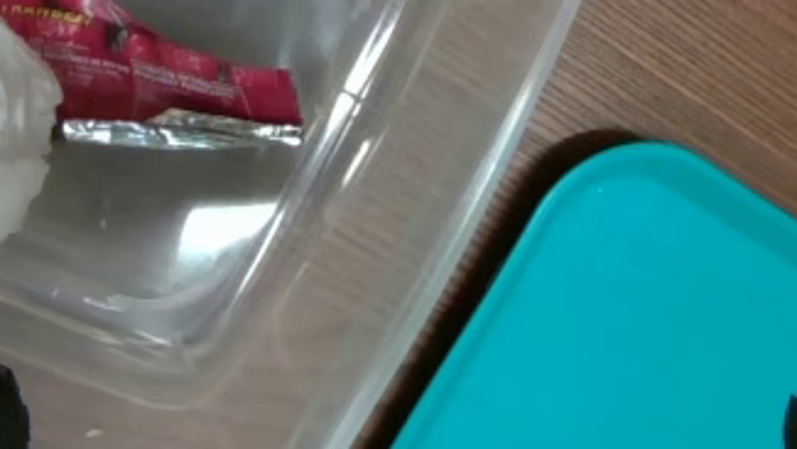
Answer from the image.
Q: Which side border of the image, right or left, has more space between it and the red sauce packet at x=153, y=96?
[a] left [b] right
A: [b]
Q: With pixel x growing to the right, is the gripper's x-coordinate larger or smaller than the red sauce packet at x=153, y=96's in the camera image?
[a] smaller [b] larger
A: [b]
